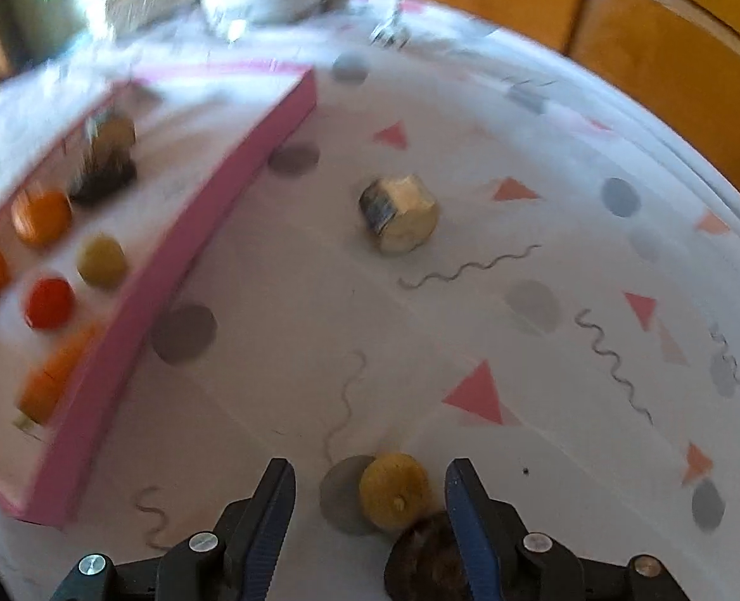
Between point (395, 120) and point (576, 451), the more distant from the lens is point (395, 120).
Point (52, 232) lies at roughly 7.2in from the camera.
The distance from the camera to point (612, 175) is 9.1in.
